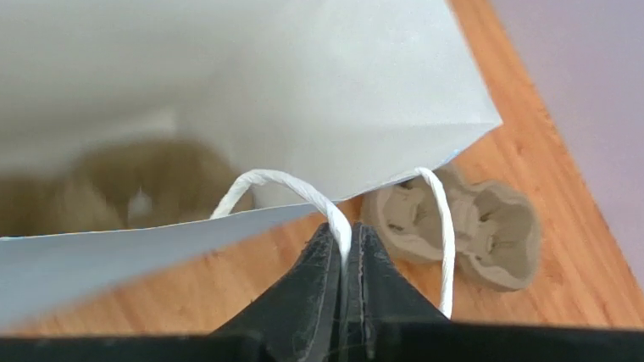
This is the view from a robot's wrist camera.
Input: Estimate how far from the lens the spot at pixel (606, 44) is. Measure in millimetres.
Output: roughly 633mm
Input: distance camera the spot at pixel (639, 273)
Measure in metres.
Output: roughly 0.750m
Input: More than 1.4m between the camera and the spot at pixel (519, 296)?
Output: no
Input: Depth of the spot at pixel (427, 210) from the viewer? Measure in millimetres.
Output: roughly 551mm
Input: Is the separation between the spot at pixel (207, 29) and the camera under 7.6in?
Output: no
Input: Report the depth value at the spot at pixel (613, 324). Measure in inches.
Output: roughly 28.2in
